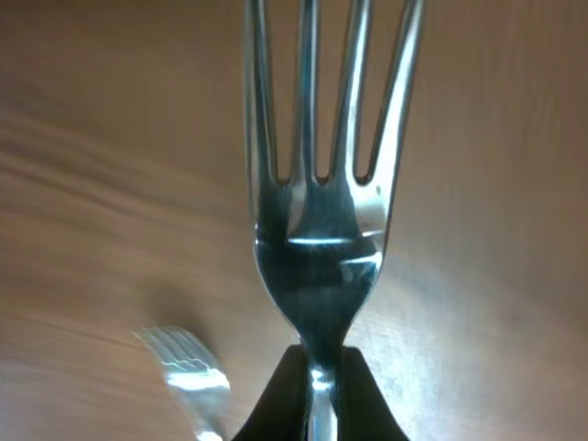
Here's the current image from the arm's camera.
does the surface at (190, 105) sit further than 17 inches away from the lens Nope.
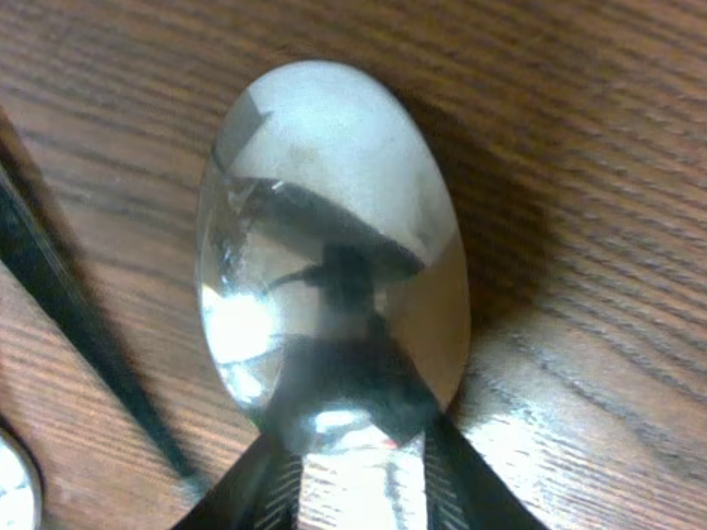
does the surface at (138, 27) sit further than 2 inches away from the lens Yep.
